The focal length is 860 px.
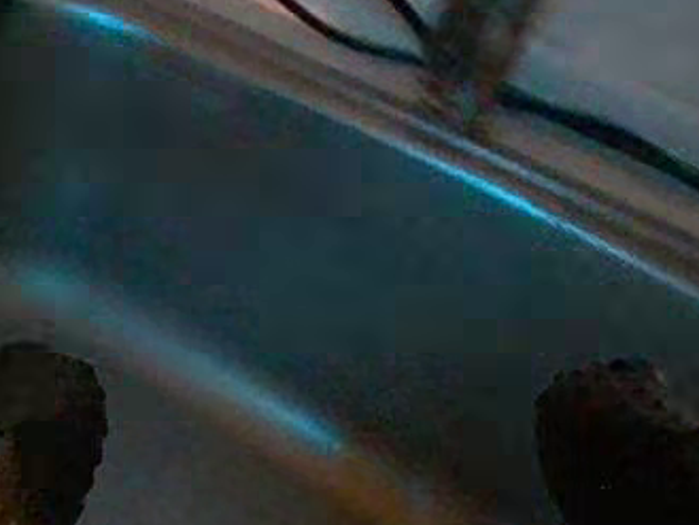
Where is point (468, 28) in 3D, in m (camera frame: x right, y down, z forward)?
(0.047, -0.096, 0.364)

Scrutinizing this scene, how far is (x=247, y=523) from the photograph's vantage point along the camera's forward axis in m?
0.39

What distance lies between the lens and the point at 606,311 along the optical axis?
362mm

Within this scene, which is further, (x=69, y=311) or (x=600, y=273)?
(x=69, y=311)

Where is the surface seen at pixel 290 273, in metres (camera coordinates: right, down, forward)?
(-0.029, 0.005, 0.405)

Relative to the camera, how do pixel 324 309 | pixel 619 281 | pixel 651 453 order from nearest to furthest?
pixel 651 453
pixel 619 281
pixel 324 309

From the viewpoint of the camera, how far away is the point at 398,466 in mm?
419

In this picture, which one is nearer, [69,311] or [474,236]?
[474,236]

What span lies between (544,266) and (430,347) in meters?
0.06

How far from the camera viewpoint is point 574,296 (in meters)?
0.36

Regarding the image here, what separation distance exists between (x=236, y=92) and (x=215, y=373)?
142 millimetres

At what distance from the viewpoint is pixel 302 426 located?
0.42 m

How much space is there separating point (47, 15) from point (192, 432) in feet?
0.68

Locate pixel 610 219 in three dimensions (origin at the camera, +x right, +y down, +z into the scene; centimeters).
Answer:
(10.8, -1.7, 37.2)

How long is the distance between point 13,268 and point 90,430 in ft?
1.17

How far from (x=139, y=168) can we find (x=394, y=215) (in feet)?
0.41

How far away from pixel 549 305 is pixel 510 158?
6.7cm

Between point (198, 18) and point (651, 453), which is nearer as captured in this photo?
point (651, 453)

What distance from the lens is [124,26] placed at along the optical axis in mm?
384

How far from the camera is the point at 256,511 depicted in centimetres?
39.7

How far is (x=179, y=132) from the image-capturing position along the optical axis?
395 mm

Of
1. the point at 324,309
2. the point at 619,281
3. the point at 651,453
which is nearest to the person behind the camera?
the point at 651,453

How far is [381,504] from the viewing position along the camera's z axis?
0.41 metres
